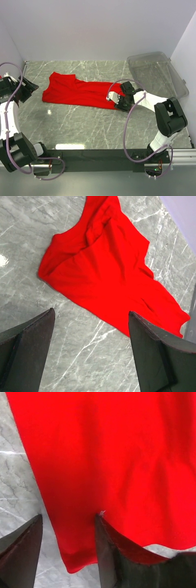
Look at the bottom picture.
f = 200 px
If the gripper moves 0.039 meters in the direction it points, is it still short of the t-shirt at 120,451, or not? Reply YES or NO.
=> NO
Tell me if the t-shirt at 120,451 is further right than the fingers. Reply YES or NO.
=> YES
